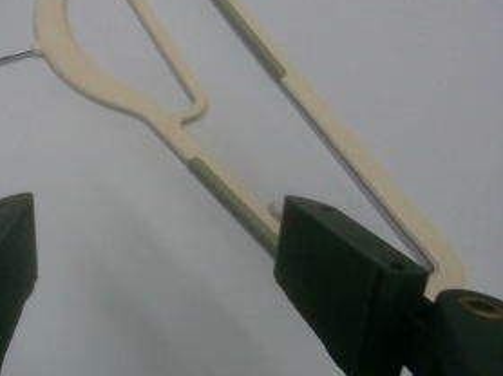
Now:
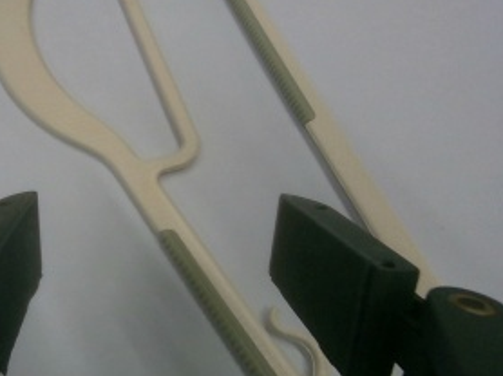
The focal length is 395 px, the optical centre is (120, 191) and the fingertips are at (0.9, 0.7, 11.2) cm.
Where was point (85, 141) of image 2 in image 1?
[124, 105]
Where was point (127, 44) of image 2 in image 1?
[142, 35]
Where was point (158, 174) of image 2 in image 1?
[180, 122]
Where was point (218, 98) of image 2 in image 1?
[214, 67]
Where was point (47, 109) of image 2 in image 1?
[92, 85]
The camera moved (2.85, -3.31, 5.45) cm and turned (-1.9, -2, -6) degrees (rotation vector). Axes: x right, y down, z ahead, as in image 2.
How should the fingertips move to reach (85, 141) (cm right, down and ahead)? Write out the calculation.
Match in image 1: (124, 105)
Lens distortion: small
Without the rotation = (124, 105) rotated by (1.9, 2, 6) degrees = (148, 93)
Shift in x = 148 - 85 = 63 px
Pixels from centre = 148 - 120 = 28 px
Depth = (focal length * move right - pixels from centre * move ahead) / shift = (395 * 2.85 - 28 * 5.45) / 63 = (1125.75 - 152.6) / 63 = 973.15 / 63 = 15.4 cm
Right of the camera = (x - centre x) * depth / focal length = (85 - 120) * 15.4 / 395 = -1.4 cm
Down from the camera = (y - centre y) * depth / focal length = (141 - 191) * 15.4 / 395 = -1.9 cm
Offset = (right, down, depth) - fingertips = (-1.4, -1.9, 15.4) - (0.9, 0.7, 11.2) = (-2.3, -2.6, 4.2) cm
Would the fingertips close on that exact spot? no
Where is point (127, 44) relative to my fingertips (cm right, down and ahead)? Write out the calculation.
Match in image 1: (142, 35)
Lens distortion: small
Without the rotation = (142, 35) rotated by (1.9, 2, 6) degrees = (173, 23)
Shift in x = 173 - 127 = 46 px
Pixels from centre = 173 - 120 = 53 px
Depth = (focal length * move right - pixels from centre * move ahead) / shift = (395 * 2.85 - 53 * 5.45) / 46 = (1125.75 - 288.85) / 46 = 836.9 / 46 = 18.2 cm
Right of the camera = (x - centre x) * depth / focal length = (127 - 120) * 18.2 / 395 = 0.3 cm
Down from the camera = (y - centre y) * depth / focal length = (44 - 191) * 18.2 / 395 = -6.8 cm
Offset = (right, down, depth) - fingertips = (0.3, -6.8, 18.2) - (0.9, 0.7, 11.2) = (-0.6, -7.5, 7.0) cm
Would the fingertips close on that exact spot? no
